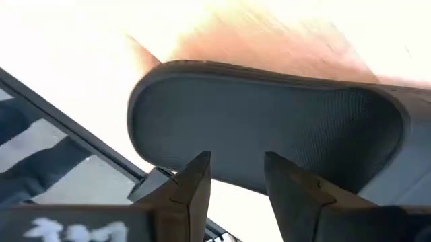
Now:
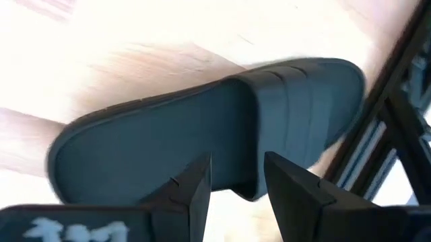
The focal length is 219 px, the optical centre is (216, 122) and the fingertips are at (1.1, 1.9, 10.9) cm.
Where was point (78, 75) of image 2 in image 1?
[195, 15]
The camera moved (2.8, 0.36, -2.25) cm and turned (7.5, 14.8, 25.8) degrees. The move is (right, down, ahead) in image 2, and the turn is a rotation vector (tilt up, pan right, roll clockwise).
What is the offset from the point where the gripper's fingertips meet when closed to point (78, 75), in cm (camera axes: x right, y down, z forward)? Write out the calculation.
Same point in image 1: (195, 15)
Lens distortion: small, but there's too little parallax to triangulate reliably
Depth ≈ 16.5 cm
Right of the camera = (x − centre x) × depth ÷ focal length = (78 − 216) × 16.5 ÷ 219 = -10.4 cm
Down from the camera = (y − centre y) × depth ÷ focal length = (75 − 122) × 16.5 ÷ 219 = -3.5 cm
From the fingertips = (right, down, depth) − fingertips = (-10.4, -3.5, 16.5) − (1.1, 1.9, 10.9) = (-11.5, -5.4, 5.6) cm
Between the fingers? no
